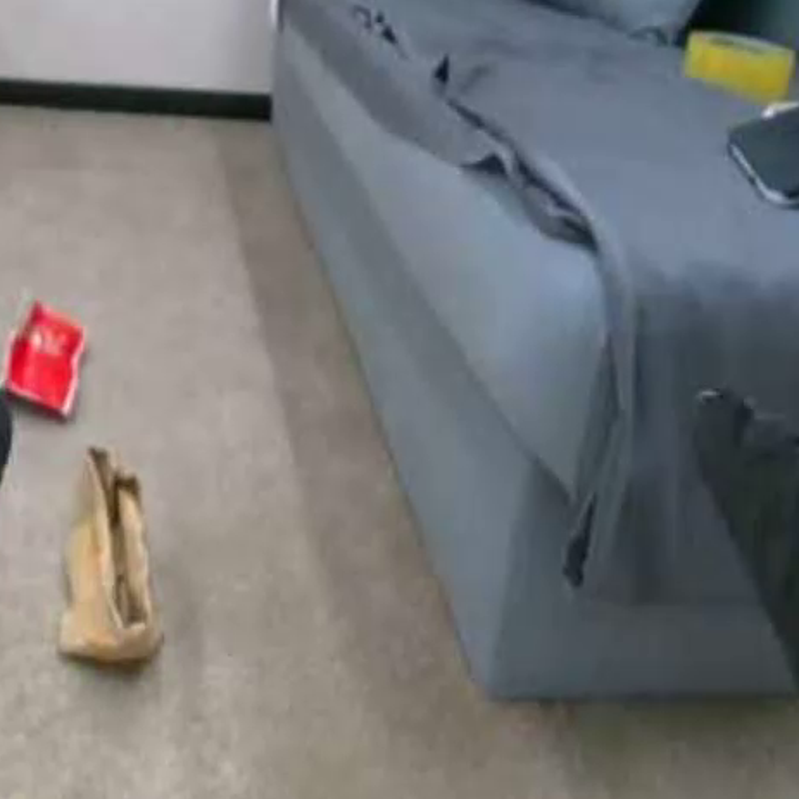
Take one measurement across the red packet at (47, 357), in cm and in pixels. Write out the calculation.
Actual size ≈ 8.1 cm
Edge pixels: (11, 342), (79, 372)
Size in pixels = √((79 - 11)² + (372 - 342)²) = 74 px
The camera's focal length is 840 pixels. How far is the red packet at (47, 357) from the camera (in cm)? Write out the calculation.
Depth = focal length × actual size / size in pixels = 840 × 8.1 / 74 = 91.9 cm
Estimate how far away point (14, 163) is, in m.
1.586
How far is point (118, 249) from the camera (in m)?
1.325
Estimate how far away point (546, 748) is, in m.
0.660
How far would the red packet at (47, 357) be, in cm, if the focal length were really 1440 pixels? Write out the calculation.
Depth = focal length × actual size / size in pixels = 1440 × 8.1 / 74 = 157.6 cm
